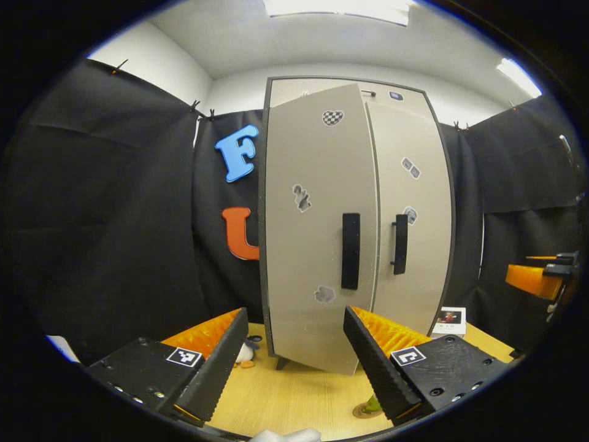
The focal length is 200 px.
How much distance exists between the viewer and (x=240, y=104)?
139.0 centimetres

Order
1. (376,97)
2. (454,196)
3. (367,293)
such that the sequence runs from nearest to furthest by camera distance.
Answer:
(367,293) < (454,196) < (376,97)

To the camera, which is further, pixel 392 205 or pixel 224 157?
pixel 224 157

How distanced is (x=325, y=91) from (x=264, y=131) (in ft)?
0.650

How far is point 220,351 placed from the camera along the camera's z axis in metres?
0.078

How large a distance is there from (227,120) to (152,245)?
3.137ft

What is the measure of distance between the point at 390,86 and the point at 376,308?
711 mm

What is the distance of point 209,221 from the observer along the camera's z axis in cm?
107.9

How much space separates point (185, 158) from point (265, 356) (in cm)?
122.8

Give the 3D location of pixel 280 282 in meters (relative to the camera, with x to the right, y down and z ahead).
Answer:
(-0.035, 0.167, 0.447)

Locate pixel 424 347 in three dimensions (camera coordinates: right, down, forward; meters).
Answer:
(0.065, 0.071, 0.062)

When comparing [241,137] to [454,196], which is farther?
[241,137]

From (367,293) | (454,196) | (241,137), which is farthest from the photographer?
(241,137)

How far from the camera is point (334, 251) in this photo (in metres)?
0.377

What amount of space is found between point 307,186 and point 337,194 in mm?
72

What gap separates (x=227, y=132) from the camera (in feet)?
3.542

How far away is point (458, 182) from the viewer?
2.678 feet

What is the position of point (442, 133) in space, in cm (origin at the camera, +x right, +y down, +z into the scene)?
(42.2, -28.7, 38.7)

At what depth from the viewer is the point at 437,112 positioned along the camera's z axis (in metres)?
0.897

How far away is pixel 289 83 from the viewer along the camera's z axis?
46.4 cm

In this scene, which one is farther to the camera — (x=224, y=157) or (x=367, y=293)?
(x=224, y=157)

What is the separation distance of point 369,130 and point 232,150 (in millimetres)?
965

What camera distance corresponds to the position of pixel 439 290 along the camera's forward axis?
38.4 cm
